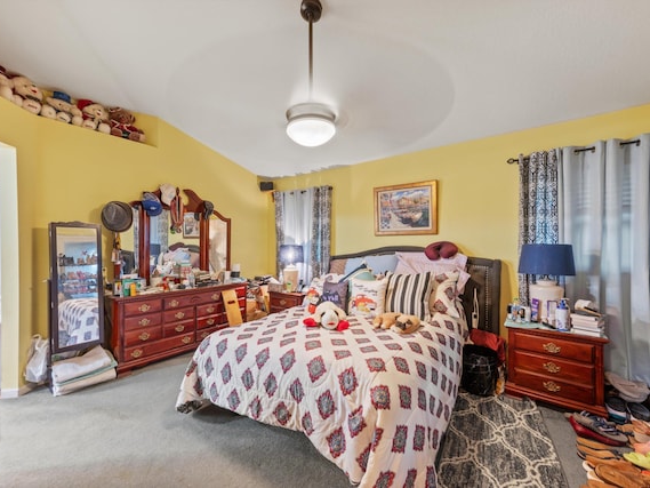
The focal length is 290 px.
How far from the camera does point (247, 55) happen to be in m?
2.13

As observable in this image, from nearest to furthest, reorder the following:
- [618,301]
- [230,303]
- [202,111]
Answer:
[618,301], [202,111], [230,303]

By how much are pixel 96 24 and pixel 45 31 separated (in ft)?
1.48

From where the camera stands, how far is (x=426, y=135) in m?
3.16

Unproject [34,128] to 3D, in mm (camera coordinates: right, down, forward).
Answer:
(-2614, -1037, 2514)

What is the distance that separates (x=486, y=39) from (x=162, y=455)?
331 centimetres

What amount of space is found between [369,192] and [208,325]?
2.65 m

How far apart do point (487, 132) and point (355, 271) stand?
193 centimetres

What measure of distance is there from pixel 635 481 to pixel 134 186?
14.9 ft

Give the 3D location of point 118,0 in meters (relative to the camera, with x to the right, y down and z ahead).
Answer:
(-1.31, -1.53, 1.79)

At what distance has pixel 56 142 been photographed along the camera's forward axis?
266 centimetres

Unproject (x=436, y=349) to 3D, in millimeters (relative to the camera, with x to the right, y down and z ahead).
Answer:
(748, 709, 2017)

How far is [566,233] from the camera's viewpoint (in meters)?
2.65

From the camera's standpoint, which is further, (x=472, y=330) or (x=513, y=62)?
(x=472, y=330)

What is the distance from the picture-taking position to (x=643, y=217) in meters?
2.38

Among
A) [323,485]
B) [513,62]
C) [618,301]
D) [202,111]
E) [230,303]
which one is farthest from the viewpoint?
[230,303]

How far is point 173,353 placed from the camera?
3220 mm

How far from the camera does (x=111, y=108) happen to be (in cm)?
313

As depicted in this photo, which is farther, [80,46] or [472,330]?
[472,330]

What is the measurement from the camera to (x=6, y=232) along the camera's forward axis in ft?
7.72

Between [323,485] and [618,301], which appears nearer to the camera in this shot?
[323,485]

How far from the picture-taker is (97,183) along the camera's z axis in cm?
292

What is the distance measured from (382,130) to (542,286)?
2052mm
